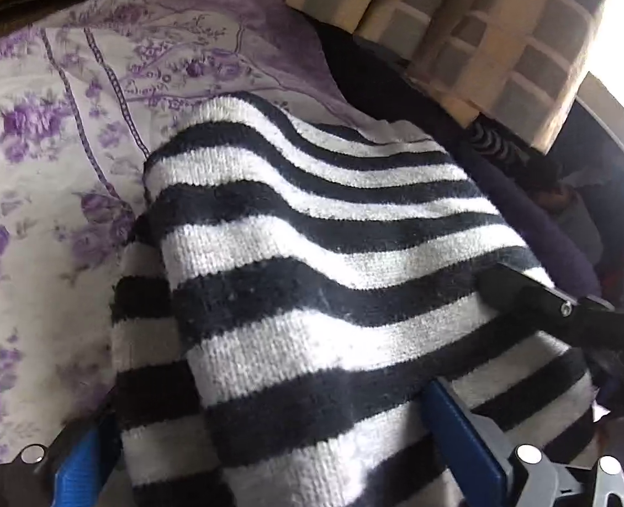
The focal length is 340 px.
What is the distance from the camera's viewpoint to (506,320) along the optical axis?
0.428 ft

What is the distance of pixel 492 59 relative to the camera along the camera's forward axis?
21.2 centimetres

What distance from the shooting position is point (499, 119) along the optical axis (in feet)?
0.758

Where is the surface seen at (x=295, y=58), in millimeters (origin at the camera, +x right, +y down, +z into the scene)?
(-11, -191, 294)

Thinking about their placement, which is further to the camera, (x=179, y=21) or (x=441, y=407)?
(x=179, y=21)

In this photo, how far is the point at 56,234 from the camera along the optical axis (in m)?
0.124

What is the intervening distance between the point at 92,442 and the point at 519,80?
32.2 centimetres

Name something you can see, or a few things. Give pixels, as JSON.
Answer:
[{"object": "beige checked curtain", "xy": [477, 9]}, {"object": "black-and-white striped knit sweater", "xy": [311, 269]}]

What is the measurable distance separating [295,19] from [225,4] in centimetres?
8.3

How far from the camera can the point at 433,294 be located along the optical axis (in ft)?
0.428

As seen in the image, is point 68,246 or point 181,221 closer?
point 181,221

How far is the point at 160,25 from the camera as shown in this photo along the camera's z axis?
0.688 ft

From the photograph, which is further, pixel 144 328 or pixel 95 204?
pixel 95 204

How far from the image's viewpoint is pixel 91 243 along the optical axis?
0.129m

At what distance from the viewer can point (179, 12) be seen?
0.760ft

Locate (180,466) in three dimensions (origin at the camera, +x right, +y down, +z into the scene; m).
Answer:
(-0.031, 0.051, 0.066)

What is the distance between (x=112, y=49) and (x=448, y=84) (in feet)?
0.863

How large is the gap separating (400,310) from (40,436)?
13.8 cm
